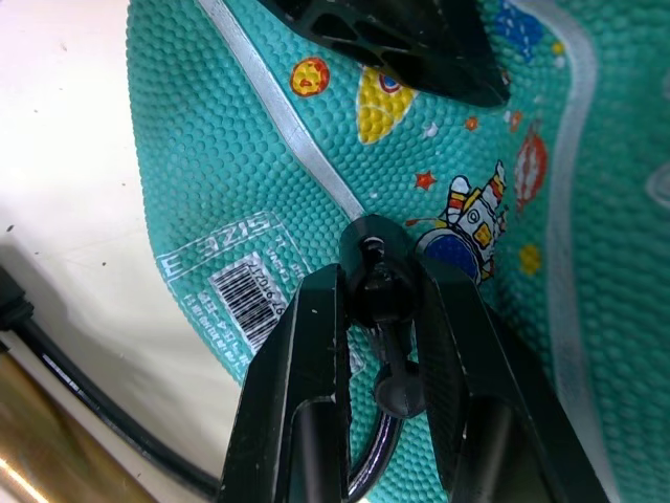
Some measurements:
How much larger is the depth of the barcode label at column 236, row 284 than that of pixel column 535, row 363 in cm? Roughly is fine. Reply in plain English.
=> By about 4 cm.
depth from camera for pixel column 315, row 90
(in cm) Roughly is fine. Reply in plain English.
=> Roughly 10 cm from the viewpoint.
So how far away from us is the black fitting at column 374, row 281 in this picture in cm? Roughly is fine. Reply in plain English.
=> Somewhere near 9 cm.
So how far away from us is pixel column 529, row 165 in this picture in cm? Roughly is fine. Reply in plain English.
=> Around 8 cm.
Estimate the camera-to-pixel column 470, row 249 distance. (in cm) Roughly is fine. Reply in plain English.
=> It's about 11 cm away.
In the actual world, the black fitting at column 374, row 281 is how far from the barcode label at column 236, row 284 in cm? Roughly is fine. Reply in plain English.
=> About 4 cm apart.
